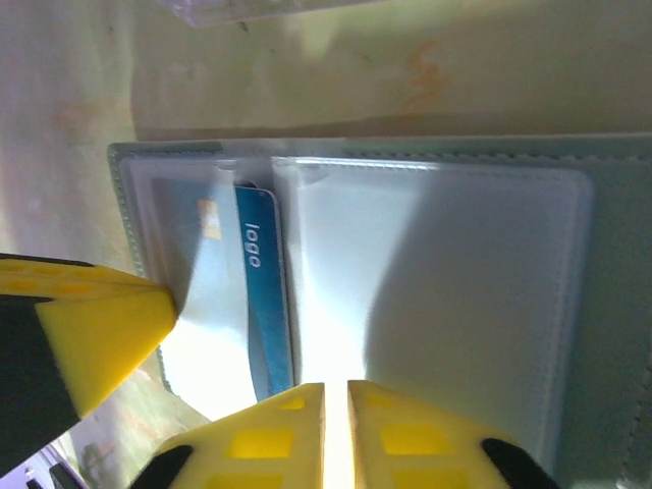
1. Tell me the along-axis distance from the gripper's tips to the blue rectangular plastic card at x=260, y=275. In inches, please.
1.0 inches
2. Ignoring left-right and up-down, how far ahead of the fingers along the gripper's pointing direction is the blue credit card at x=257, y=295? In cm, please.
2.5 centimetres
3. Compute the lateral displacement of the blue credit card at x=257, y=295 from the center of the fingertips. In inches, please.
left 0.9 inches
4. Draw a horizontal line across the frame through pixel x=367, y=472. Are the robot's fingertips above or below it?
above
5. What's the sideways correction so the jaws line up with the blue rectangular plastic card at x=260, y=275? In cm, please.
left 2.0 centimetres
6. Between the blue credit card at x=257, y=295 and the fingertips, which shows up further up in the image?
the blue credit card at x=257, y=295
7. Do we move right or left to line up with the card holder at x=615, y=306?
right
